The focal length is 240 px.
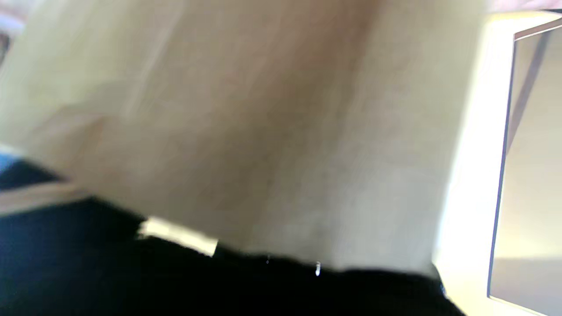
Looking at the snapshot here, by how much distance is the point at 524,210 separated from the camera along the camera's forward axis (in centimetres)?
35.9

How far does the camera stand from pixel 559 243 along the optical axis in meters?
0.334

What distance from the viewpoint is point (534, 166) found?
356 mm

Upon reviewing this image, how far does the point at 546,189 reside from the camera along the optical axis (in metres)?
0.349

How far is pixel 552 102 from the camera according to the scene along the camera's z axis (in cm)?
33.1

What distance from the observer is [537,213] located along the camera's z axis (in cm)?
35.0

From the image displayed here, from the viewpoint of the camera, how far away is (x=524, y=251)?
1.156ft

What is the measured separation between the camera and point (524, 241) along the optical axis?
35.4 centimetres

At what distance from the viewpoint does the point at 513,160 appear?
0.370 m
